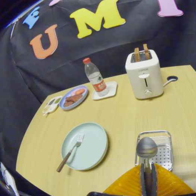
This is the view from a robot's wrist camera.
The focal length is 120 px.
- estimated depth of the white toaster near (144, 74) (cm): 38.0
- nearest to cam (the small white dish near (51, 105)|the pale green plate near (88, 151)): pale green plate
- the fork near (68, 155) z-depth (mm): 367
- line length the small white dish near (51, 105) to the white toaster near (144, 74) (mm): 676
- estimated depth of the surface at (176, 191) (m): 0.050
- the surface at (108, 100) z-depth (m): 0.580
